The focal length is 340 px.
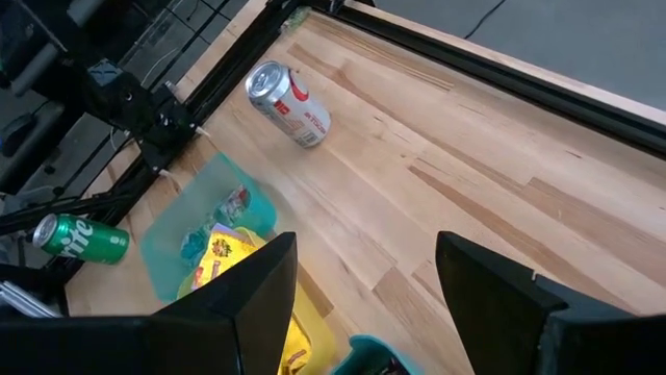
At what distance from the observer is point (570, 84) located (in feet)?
1.165

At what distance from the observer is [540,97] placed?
0.360m

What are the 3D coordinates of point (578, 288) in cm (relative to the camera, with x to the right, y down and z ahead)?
(21.0, 8.8, 29.3)

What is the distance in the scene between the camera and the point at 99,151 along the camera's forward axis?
2.836 m

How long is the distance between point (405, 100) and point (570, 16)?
133.2cm

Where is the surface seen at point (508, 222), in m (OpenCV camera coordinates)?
(0.171, 0.035, 0.339)

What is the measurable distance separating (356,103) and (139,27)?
11.000ft

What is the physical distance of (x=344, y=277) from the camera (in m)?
0.398

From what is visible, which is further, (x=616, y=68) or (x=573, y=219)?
(x=616, y=68)

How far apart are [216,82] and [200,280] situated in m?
0.439

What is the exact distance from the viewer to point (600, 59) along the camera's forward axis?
1.209 m

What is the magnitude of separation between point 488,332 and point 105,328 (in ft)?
0.241

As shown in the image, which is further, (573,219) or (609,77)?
(609,77)

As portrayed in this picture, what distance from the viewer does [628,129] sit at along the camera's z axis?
0.309 meters

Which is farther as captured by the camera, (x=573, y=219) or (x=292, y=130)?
(x=292, y=130)

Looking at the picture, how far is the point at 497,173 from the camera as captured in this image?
14.24 inches

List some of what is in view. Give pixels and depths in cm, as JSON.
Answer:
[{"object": "silver can", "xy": [287, 99], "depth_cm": 41.3}, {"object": "teal bin", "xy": [203, 224], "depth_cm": 52.5}]

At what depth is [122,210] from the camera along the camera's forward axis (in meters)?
0.650
